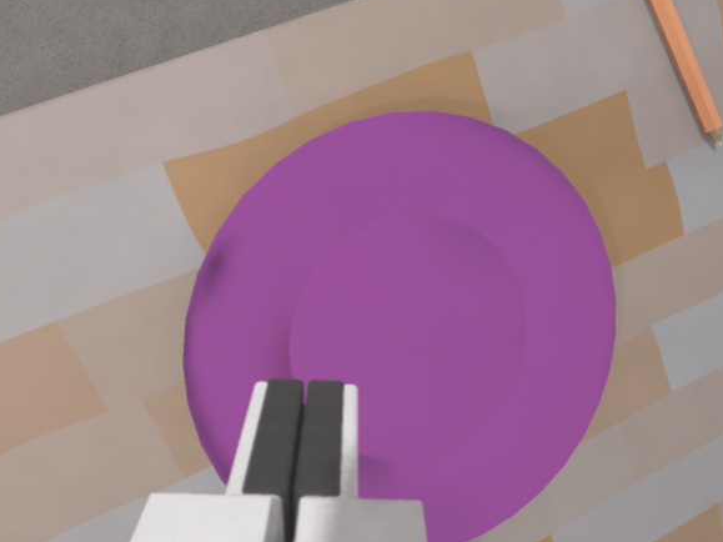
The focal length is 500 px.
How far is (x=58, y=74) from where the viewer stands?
3.116ft

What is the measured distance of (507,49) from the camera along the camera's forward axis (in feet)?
0.89

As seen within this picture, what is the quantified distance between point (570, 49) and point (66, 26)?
1.01m

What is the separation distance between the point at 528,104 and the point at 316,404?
0.751 ft

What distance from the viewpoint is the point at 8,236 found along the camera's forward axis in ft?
0.72

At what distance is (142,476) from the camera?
0.818 ft

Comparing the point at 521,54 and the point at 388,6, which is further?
the point at 521,54

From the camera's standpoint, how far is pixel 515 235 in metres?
0.28

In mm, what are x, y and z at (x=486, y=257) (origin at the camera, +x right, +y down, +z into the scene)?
(69, -7, 281)

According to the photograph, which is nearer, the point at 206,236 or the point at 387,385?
the point at 206,236

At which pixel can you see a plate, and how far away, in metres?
(413, 311), 0.273 metres

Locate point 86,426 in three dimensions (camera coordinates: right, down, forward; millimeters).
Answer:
(-132, 75, 239)

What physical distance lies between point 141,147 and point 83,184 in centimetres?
3.1

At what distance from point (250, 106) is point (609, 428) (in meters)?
0.29

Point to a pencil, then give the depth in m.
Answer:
(679, 50), 0.291 m

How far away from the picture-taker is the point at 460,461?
0.29m

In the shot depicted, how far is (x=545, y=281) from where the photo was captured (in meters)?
0.29

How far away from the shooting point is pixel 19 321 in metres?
0.22
